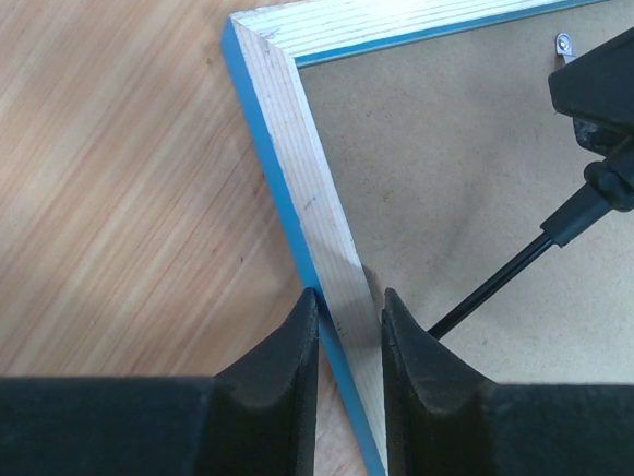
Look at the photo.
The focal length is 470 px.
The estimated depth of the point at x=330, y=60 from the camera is 146 mm.
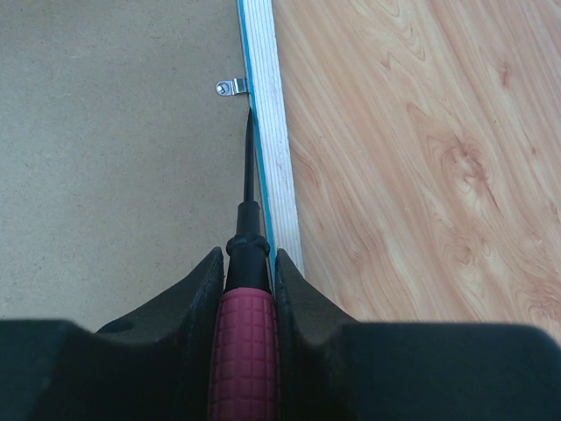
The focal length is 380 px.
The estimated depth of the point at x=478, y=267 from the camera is 255 mm.
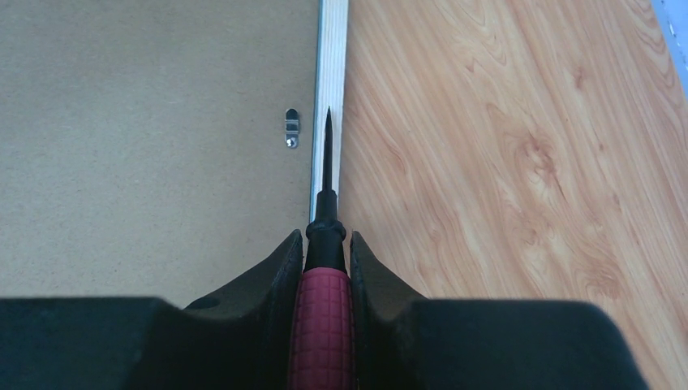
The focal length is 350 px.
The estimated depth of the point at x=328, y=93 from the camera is 213 mm.
